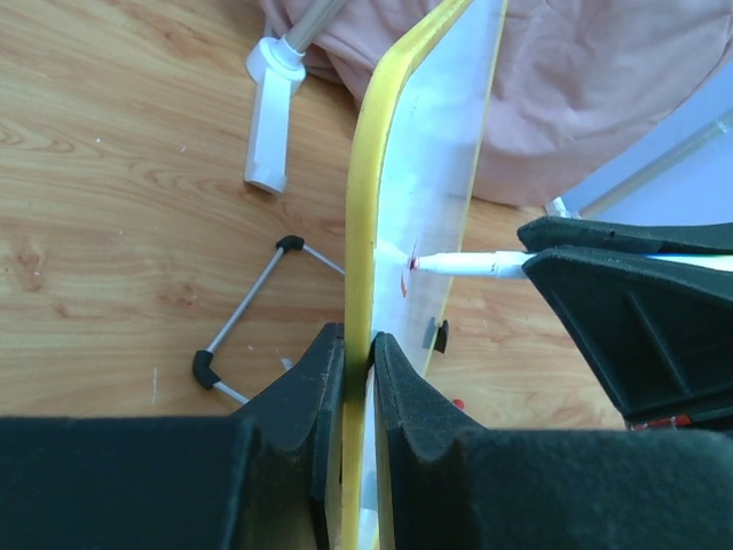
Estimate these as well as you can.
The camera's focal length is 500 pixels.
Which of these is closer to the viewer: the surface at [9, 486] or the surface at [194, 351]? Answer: surface at [9, 486]
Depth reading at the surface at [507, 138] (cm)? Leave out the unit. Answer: 53.8
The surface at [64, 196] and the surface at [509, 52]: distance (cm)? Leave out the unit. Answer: 40.9
